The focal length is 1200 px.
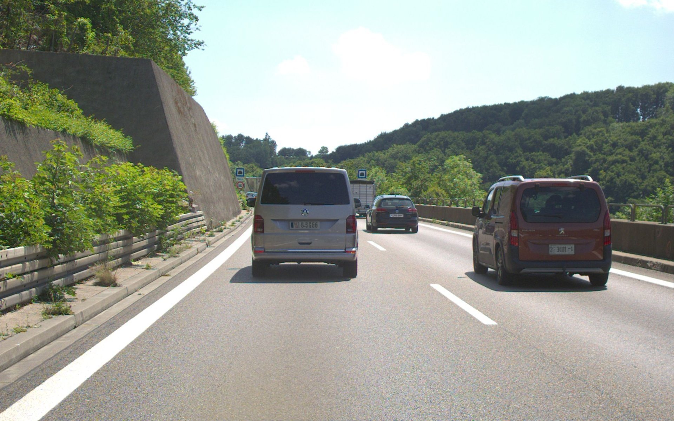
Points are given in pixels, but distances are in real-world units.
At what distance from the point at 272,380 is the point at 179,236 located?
17667 millimetres

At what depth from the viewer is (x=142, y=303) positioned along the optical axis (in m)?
16.1

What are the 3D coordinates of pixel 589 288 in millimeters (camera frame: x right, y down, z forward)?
(4210, 1343, 19851)

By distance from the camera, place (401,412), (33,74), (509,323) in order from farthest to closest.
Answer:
(33,74) → (509,323) → (401,412)

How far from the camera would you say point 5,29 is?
4046 cm

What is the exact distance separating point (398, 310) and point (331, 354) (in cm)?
432

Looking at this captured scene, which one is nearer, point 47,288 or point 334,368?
point 334,368

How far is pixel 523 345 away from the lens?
12.2 meters

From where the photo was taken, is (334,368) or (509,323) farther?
(509,323)

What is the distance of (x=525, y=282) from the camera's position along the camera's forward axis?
1957cm

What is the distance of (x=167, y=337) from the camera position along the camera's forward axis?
12.5 metres

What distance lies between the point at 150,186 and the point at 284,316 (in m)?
8.15

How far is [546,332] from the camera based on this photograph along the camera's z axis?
527 inches

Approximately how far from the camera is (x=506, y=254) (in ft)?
66.2

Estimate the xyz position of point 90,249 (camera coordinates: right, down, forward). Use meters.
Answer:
(-3.12, 0.55, 15.36)

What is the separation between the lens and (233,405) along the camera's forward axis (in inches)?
340

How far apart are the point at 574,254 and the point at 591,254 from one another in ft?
0.85

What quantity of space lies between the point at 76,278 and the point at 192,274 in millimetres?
5305

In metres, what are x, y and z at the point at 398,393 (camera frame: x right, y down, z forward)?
(0.48, 1.41, 9.11)

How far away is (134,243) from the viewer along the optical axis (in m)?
21.7

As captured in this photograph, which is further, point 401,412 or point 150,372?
point 150,372

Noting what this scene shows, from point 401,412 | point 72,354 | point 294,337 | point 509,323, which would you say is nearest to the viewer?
point 401,412

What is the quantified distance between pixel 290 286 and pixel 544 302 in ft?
14.4
